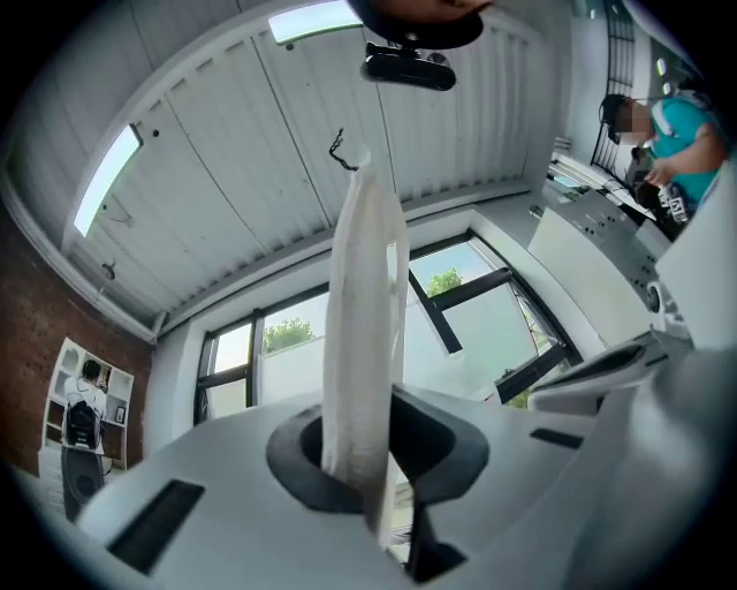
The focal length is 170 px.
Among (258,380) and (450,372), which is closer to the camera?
(450,372)

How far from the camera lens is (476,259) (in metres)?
1.665

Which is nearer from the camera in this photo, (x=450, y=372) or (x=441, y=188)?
(x=450, y=372)

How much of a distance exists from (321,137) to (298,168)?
0.310m

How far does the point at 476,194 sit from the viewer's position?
5.163ft

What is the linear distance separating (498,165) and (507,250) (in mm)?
1161

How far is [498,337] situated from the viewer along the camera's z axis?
1210 millimetres

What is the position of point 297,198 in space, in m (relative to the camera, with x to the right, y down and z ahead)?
(-0.629, -0.873, 1.376)

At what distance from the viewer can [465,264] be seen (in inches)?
65.38

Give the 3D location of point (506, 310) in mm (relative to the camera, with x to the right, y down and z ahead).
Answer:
(1204, 121, 1298)

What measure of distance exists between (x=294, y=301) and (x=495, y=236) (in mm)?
2187

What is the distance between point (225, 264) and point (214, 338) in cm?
106.5

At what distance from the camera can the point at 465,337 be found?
126.6 cm

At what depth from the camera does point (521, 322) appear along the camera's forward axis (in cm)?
121.6

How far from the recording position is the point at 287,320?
1.739 meters

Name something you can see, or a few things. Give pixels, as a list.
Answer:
- cushion [365,335]

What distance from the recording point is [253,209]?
130.7 centimetres

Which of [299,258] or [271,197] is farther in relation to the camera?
[299,258]
